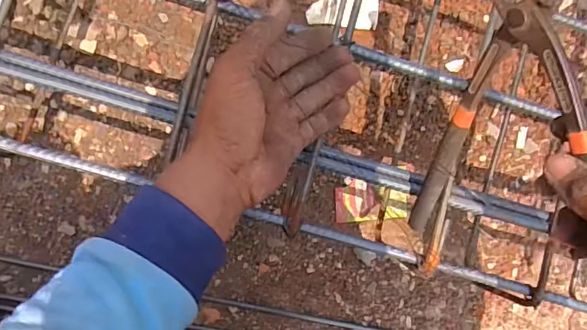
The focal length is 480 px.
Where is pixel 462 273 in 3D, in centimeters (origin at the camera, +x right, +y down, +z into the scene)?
(14.9, 9.6, 42.1)

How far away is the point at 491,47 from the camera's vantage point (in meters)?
0.312

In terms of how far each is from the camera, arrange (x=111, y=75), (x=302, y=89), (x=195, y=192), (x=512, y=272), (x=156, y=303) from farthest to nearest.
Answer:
(x=512, y=272)
(x=111, y=75)
(x=302, y=89)
(x=195, y=192)
(x=156, y=303)

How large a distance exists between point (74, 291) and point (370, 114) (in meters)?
0.421

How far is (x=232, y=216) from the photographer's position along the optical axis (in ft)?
1.022

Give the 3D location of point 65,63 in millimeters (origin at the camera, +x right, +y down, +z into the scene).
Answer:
(-253, -113, 543)

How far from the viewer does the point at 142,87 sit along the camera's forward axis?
0.559 meters

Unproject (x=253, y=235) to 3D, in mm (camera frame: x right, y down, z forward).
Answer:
(-48, 86, 579)

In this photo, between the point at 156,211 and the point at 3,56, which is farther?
the point at 3,56

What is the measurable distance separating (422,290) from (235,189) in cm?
39.3

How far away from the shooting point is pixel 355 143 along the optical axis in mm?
592

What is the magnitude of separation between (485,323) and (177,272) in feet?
1.627

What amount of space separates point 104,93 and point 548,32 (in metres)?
0.320

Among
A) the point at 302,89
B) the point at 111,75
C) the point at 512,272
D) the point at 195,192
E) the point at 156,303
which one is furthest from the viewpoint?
the point at 512,272

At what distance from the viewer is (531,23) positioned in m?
0.275

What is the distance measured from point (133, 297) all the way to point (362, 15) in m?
0.443

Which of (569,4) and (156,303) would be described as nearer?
(156,303)

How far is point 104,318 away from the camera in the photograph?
0.242 meters

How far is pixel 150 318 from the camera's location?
0.844 feet

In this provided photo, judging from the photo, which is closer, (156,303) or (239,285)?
(156,303)

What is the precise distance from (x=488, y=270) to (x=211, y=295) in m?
0.361

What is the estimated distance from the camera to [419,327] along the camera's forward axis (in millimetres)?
610

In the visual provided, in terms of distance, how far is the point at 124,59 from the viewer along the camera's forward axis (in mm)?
553
